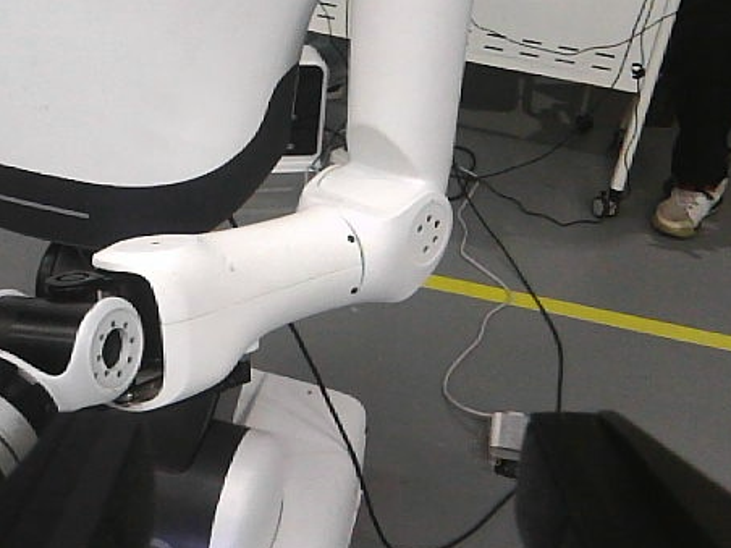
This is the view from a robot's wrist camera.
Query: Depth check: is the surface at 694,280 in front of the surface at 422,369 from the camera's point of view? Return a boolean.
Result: False
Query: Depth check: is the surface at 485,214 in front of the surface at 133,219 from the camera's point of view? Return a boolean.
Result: False
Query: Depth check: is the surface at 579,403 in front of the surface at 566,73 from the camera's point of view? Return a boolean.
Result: True
